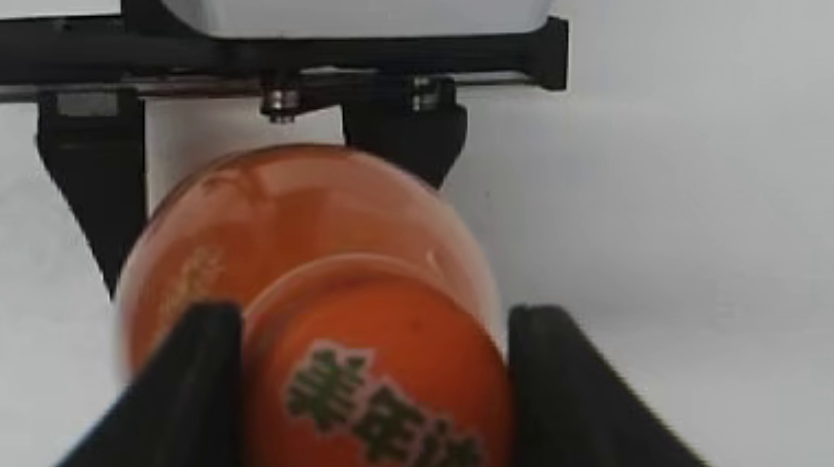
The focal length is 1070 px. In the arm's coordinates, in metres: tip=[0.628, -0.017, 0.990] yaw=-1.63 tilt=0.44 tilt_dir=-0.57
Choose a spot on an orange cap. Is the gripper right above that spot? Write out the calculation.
Orange cap: pixel (378, 439)
Going straight down, the gripper lands at: (378, 397)
Offset right in the image ≈ -0.003 m
Offset up in the image ≈ -0.001 m
Image right, in the arm's axes = (cos(yaw), sin(yaw)) = (cos(-1.63), sin(-1.63)) = (-0.059, -0.998)
Image up, in the arm's axes = (-sin(yaw), cos(yaw)) = (0.998, -0.059)
Move = offset right × image right + offset up × image up = -0.003 × (-0.059, -0.998) + (-0.001) × (0.998, -0.059) = (-0.001, 0.003) m
Goal = tip + move = (0.628, -0.017) + (-0.001, 0.003) = (0.627, -0.014) m
Length of the move = √((-0.001)² + 0.003²) = 0.003 m
Lined up (within 0.02 m)? 0.003 < 0.02, so yes
